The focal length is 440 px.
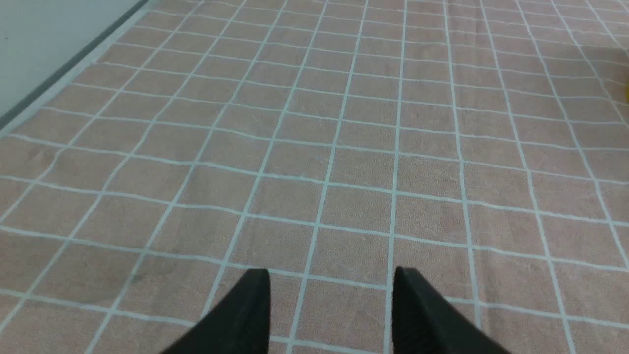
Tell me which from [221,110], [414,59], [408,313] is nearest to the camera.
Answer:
[408,313]

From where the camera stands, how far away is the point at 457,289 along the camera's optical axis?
0.260 metres

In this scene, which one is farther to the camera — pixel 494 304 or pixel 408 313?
pixel 494 304

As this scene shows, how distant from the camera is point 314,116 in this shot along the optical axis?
1.238 ft

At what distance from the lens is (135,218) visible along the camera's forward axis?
0.287 m

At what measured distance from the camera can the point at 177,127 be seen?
0.359 meters

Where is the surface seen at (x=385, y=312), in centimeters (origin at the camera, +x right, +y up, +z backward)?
(3.8, -7.2, -24.6)

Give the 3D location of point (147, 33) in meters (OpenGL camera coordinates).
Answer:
(-0.179, 0.157, -0.471)

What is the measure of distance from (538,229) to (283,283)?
0.174 metres

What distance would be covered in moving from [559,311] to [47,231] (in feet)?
1.010

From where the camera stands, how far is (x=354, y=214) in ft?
0.979

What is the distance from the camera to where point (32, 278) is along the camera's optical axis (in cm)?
25.0

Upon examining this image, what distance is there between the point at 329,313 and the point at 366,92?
0.743 ft

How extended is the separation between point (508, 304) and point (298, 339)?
0.122 meters

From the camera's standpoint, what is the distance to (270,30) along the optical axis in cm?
48.8

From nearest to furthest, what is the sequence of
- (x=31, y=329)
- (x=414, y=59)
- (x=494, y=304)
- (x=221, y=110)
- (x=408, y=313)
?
(x=408, y=313), (x=31, y=329), (x=494, y=304), (x=221, y=110), (x=414, y=59)

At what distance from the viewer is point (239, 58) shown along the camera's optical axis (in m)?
0.443

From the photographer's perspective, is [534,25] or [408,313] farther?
[534,25]

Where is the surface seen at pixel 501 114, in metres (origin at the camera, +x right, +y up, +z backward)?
(0.161, 0.060, -0.389)

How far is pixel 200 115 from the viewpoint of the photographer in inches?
14.60

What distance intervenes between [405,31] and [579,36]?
203mm

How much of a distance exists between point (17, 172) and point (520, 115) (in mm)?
398

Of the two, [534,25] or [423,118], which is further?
[534,25]
